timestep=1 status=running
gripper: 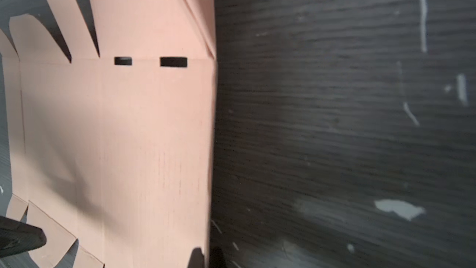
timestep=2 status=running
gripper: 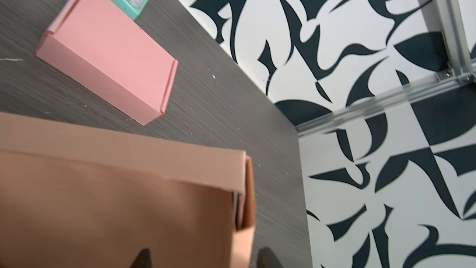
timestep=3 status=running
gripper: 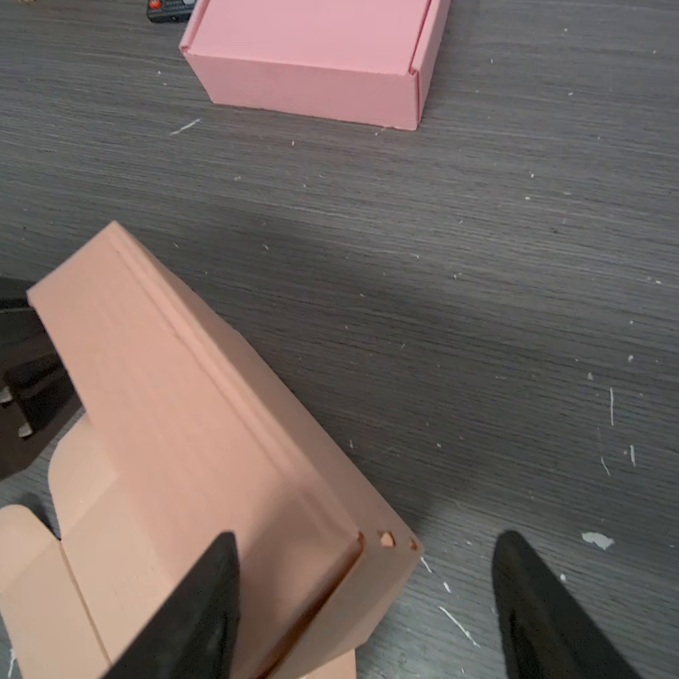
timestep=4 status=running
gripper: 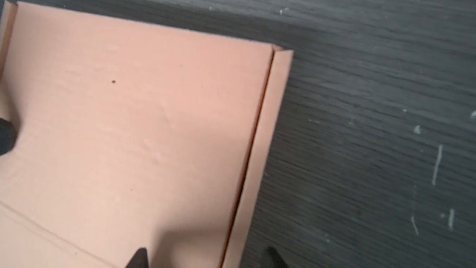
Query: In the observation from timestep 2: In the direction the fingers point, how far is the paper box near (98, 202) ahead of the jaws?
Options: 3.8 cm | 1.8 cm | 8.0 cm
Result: 3.8 cm
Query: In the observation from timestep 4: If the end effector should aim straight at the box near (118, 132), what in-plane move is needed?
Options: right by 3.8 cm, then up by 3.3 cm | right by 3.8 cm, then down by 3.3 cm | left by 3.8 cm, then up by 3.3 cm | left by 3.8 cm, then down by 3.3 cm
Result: left by 3.8 cm, then up by 3.3 cm
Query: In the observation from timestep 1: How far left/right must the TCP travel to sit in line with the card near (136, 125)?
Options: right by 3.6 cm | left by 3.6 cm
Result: left by 3.6 cm
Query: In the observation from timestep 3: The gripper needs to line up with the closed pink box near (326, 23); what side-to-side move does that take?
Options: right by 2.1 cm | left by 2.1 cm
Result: left by 2.1 cm
